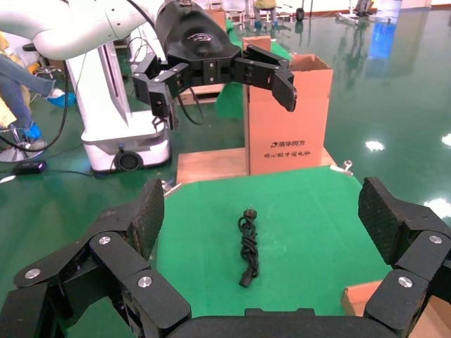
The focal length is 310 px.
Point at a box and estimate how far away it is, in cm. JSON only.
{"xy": [284, 133], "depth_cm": 165.9}
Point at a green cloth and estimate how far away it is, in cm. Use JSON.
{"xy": [319, 257], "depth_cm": 71.8}
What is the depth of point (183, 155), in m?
2.542
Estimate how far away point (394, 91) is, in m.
3.169
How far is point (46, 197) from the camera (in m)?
2.291
